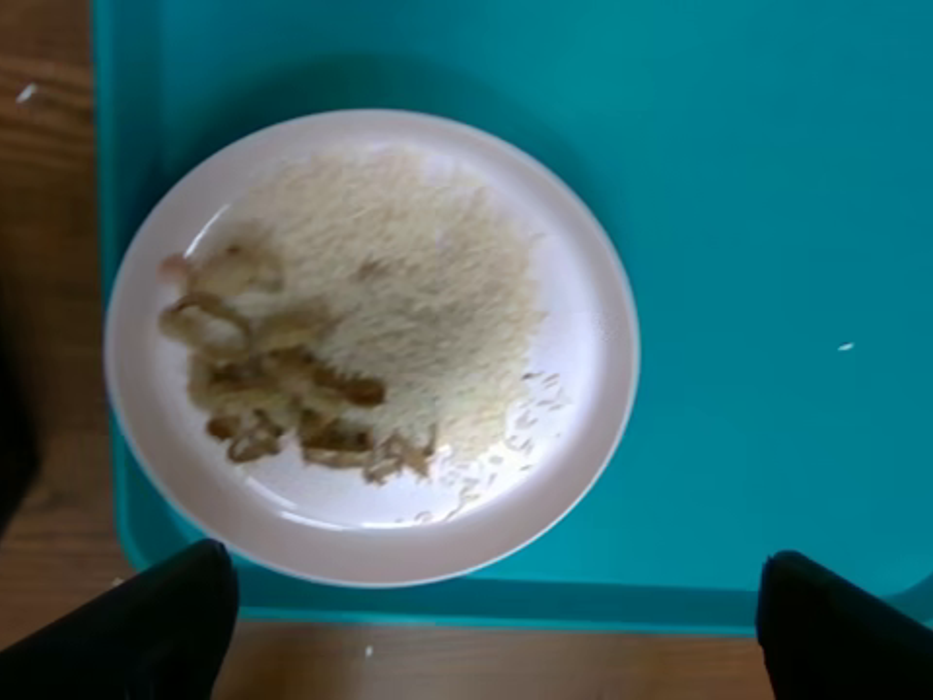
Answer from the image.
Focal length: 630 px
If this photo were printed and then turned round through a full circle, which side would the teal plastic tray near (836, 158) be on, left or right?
Right.
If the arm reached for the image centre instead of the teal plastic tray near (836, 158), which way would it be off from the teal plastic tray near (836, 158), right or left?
Left.
